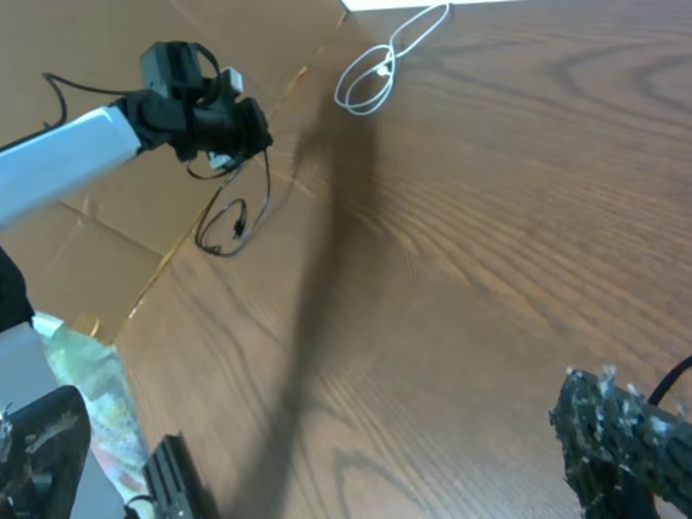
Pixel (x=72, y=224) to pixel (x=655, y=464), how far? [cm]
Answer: About 88.3 centimetres.
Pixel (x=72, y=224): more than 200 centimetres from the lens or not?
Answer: No.
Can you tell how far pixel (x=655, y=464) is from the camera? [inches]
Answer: About 2.8 inches.
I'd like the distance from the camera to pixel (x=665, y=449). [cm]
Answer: About 7.0 centimetres.
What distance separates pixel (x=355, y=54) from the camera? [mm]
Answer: About 814 millimetres.
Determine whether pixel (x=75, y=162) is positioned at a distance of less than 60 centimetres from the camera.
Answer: Yes.
